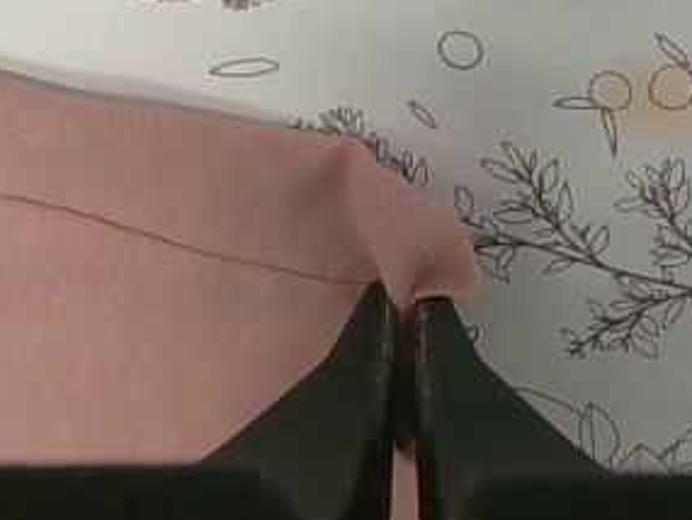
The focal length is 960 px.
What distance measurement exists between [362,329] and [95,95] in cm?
6.2

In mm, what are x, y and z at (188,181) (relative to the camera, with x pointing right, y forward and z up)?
(-25, 152, 13)

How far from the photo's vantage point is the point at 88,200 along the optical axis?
156mm

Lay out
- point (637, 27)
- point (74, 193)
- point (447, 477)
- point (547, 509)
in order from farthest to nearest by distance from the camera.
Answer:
point (74, 193) > point (637, 27) > point (447, 477) > point (547, 509)

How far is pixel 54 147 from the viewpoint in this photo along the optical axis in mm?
154

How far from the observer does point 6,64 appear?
153 millimetres

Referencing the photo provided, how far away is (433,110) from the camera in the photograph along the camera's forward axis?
0.143 meters

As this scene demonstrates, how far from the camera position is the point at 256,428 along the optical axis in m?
0.091

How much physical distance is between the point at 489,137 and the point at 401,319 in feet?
0.109

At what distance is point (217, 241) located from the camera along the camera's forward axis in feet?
0.507

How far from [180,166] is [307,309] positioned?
30 millimetres

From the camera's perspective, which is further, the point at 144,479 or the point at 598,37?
the point at 598,37

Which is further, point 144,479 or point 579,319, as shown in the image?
point 579,319

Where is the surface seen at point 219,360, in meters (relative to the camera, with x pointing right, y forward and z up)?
(-0.020, 0.160, -0.016)

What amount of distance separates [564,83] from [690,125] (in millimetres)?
20

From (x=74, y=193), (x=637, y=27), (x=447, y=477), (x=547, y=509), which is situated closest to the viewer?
(x=547, y=509)

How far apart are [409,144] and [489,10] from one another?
2.4cm

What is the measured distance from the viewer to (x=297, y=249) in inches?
6.02

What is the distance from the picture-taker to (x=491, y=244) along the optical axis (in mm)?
149

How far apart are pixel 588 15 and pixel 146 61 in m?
0.068

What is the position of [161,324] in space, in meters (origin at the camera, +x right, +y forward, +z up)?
(-0.030, 0.160, -0.010)

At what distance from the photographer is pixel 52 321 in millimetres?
163

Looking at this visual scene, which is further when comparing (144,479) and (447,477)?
(447,477)
